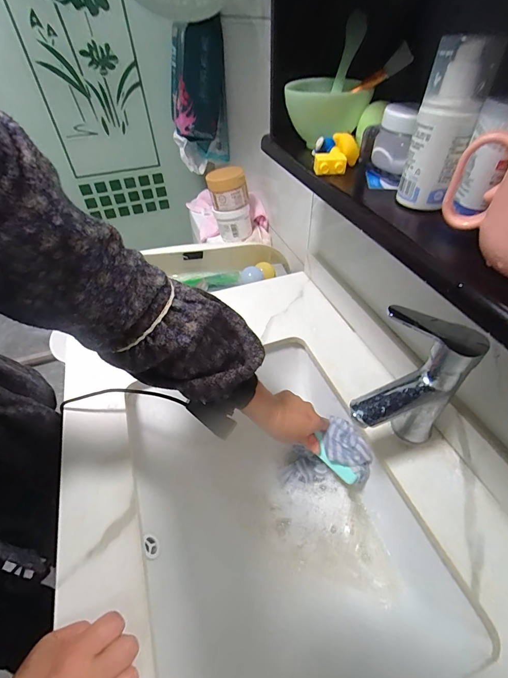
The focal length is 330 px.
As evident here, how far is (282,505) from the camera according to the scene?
503mm

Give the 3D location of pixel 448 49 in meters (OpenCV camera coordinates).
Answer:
(0.136, -0.202, 0.231)

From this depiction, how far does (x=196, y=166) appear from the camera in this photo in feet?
3.56

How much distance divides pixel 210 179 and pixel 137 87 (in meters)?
0.56

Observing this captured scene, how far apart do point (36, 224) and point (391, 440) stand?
446 millimetres

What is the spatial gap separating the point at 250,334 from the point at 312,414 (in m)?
0.16

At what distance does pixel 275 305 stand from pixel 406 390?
1.058 ft

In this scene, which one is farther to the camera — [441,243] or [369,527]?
[369,527]

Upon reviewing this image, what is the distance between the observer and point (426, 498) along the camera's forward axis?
0.39 m

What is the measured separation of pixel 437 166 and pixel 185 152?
38.82 inches

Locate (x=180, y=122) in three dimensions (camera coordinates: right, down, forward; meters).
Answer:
(-0.215, -0.633, 0.979)

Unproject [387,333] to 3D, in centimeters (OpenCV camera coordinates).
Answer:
(20.6, -0.8, 51.0)

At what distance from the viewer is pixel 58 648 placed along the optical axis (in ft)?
0.91

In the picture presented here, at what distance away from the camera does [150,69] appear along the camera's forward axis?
101.4 centimetres

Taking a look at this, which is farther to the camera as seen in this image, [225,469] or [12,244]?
[225,469]

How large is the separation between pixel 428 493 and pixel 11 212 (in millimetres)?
480

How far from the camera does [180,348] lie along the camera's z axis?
33.3 cm

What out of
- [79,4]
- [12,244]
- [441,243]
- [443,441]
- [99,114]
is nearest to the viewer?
[12,244]

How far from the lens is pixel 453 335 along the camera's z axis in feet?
1.10

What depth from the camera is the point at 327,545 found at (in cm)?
47.1

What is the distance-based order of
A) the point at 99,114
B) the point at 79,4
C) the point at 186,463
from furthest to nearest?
the point at 99,114 > the point at 79,4 > the point at 186,463

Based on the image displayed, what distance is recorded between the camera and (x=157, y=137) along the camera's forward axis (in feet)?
3.79

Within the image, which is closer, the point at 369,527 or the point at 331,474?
the point at 369,527
